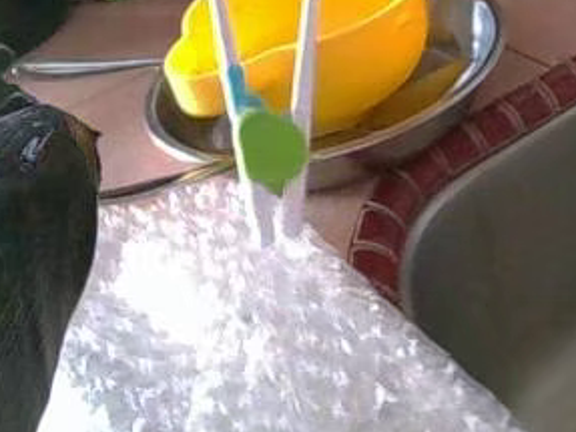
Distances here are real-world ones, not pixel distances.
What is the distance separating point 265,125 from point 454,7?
0.160 meters

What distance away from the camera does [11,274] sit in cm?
7.5

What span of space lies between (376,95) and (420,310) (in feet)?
0.289

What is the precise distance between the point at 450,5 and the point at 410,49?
5.8 cm

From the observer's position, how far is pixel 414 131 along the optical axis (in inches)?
12.21

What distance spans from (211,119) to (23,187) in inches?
11.15

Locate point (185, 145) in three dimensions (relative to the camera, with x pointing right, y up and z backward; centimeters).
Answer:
(-4.3, 3.0, -33.8)

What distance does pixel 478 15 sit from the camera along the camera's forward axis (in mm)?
347

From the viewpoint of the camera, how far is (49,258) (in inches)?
3.30

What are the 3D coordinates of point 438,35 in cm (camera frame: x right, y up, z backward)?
(7.0, 8.5, -36.4)

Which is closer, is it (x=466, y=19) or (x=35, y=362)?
(x=35, y=362)

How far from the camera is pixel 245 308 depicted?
236 millimetres

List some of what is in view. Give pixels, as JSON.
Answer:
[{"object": "yellow bowl", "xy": [285, 35]}]

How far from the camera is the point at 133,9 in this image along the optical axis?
558 millimetres

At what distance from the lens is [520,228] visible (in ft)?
1.179

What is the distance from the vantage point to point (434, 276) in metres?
0.330
